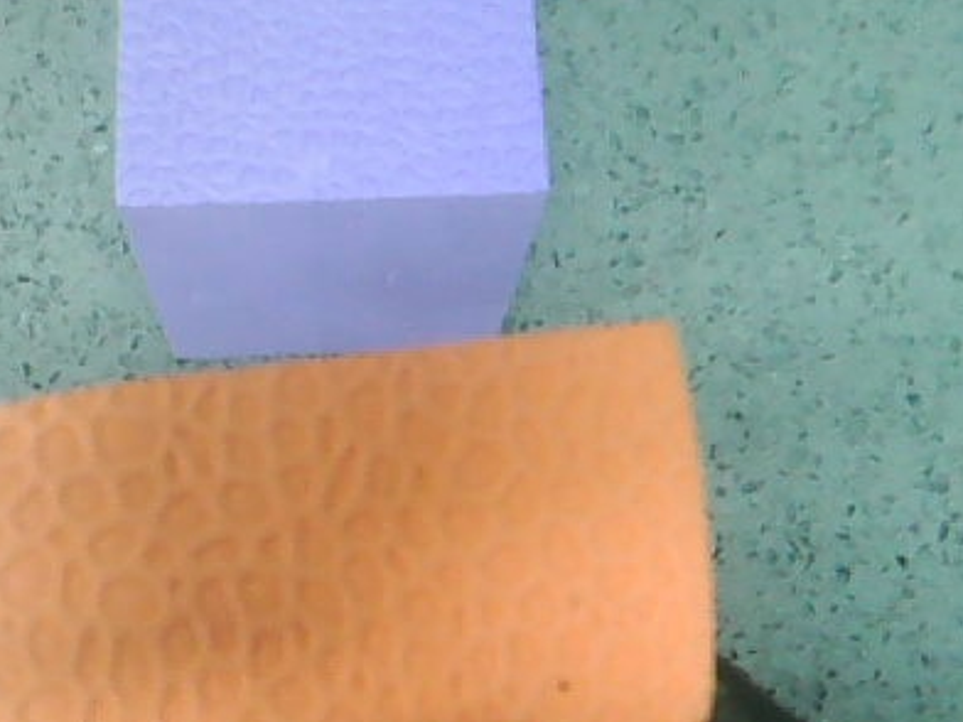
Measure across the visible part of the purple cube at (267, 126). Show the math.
True size ≈ 5.9 cm
Edges: (119, 126), (541, 126)
Size in pixels = 541 - 119 = 422 px
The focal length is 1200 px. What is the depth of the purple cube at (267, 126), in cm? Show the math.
Distance from the camera = focal length * true size / size in pixels = 1200 * 5.9 / 422 = 16.8 cm
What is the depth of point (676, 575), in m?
0.096
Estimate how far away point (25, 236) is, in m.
0.230
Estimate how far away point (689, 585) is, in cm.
9.6
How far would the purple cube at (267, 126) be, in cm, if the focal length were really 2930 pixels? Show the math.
Distance from the camera = focal length * true size / size in pixels = 2930 * 5.9 / 422 = 41.0 cm
